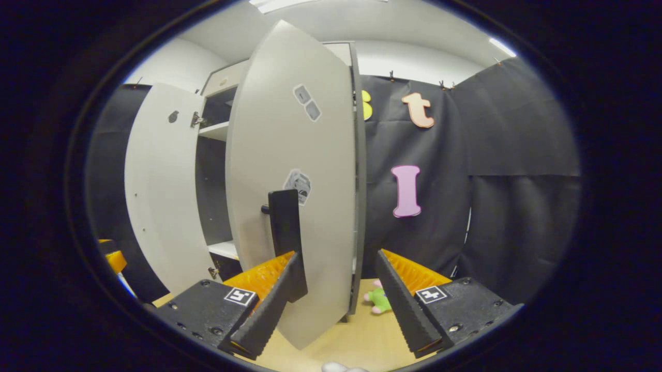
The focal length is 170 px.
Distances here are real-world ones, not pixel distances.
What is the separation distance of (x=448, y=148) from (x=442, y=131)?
121mm

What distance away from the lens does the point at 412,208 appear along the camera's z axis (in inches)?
32.74

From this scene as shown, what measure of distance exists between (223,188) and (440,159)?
110.9cm

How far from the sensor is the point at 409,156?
2.718 feet

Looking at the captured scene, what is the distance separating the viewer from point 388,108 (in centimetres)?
83.8

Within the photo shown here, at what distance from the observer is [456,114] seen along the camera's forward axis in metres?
0.75

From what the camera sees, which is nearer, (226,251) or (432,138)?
(226,251)

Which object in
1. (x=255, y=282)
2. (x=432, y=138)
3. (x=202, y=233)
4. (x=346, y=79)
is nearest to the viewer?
(x=255, y=282)

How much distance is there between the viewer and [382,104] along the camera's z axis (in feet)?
2.77

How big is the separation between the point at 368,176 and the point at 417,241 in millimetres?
519

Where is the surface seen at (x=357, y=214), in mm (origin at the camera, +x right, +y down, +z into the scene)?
(52, 59, 343)

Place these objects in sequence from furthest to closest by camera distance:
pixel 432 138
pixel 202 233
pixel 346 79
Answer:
pixel 432 138 → pixel 202 233 → pixel 346 79

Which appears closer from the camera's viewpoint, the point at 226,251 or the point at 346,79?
the point at 346,79

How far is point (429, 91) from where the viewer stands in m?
0.78

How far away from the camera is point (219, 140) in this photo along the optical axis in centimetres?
51.1

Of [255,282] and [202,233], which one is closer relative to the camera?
[255,282]

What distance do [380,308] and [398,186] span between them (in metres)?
0.70

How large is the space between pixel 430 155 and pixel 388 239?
596 mm

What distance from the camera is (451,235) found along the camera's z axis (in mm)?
799

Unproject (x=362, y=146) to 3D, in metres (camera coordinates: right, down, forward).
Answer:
(0.062, -0.100, 0.325)

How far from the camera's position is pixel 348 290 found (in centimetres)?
36.5

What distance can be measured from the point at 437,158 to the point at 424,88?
1.907 ft

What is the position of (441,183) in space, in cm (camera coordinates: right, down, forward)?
(62.7, -4.2, 80.4)
